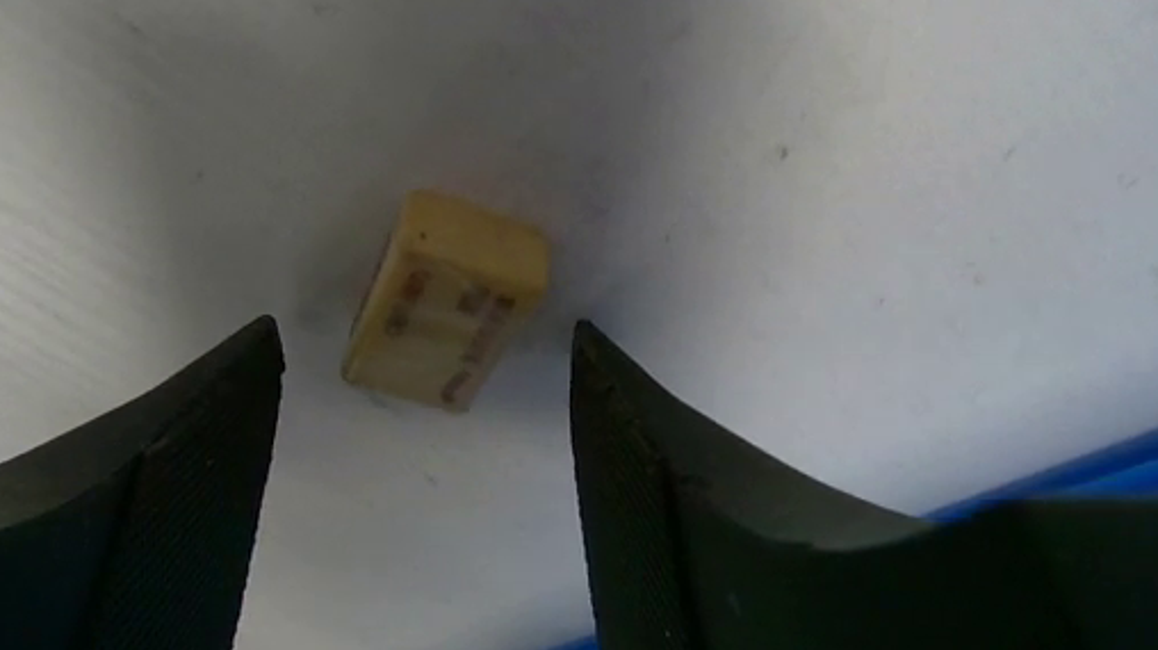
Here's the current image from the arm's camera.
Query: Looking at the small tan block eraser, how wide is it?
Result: 0.9 inches
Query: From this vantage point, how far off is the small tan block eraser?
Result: 5.1 inches
